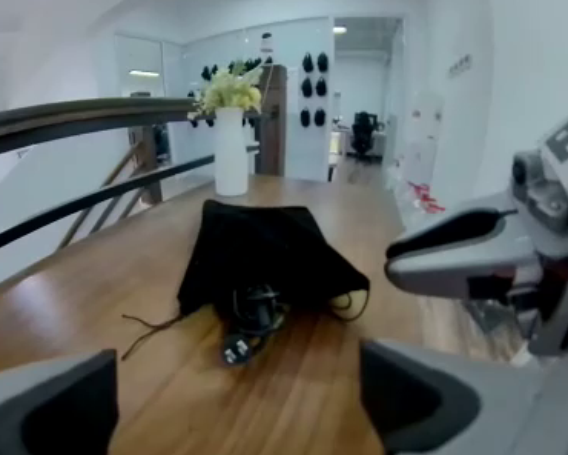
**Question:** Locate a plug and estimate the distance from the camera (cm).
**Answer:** 240,345, 18.7 cm

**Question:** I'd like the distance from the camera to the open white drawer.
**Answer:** not in frame

